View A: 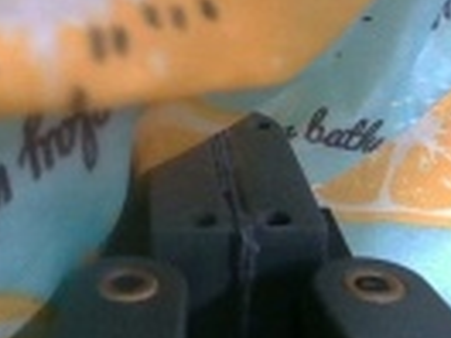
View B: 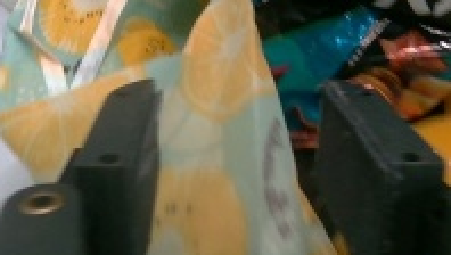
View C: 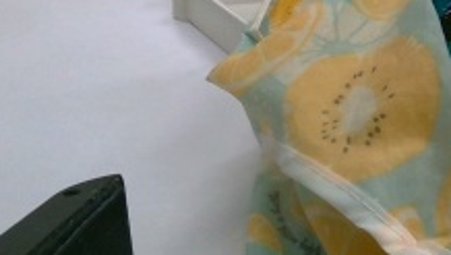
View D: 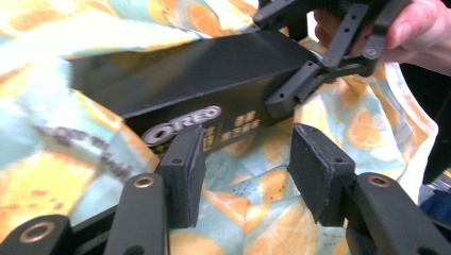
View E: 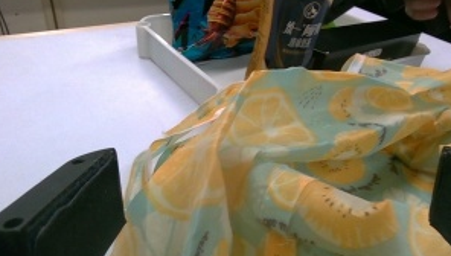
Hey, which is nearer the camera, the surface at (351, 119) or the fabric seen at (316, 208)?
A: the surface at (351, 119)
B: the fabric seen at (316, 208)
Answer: B: the fabric seen at (316, 208)
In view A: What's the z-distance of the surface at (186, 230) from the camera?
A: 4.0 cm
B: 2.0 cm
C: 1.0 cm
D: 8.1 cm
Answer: D: 8.1 cm
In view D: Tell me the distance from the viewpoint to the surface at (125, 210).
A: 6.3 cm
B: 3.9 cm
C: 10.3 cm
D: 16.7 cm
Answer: A: 6.3 cm
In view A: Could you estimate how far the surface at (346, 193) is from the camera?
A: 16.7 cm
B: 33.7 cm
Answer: A: 16.7 cm
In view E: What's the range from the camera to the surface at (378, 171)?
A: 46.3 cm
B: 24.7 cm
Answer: B: 24.7 cm
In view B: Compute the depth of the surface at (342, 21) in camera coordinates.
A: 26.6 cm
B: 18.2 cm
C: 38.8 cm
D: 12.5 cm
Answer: B: 18.2 cm
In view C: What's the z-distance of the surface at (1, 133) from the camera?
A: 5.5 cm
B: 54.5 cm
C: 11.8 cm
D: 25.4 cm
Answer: D: 25.4 cm
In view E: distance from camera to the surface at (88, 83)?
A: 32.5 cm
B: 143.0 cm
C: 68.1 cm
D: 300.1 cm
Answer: A: 32.5 cm
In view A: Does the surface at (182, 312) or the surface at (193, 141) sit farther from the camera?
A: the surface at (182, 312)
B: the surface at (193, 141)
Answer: B: the surface at (193, 141)
